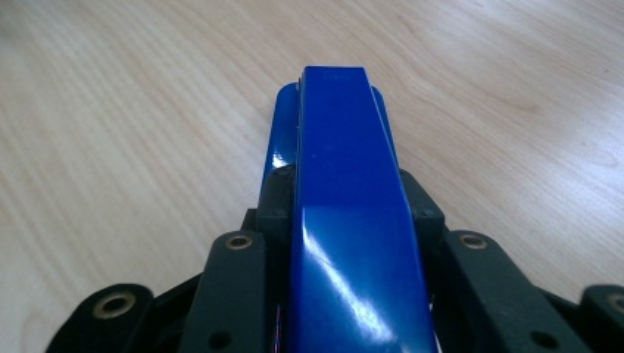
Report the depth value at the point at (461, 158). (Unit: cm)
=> Roughly 14.5 centimeters.
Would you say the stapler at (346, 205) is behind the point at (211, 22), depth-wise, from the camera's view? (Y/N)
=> N
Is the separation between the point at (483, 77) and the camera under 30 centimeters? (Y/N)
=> Y
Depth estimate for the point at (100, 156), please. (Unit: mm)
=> About 134 millimeters.
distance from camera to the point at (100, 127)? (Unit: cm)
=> Roughly 14.2 centimeters from the viewpoint.
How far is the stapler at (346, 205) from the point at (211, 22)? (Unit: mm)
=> 160 millimeters
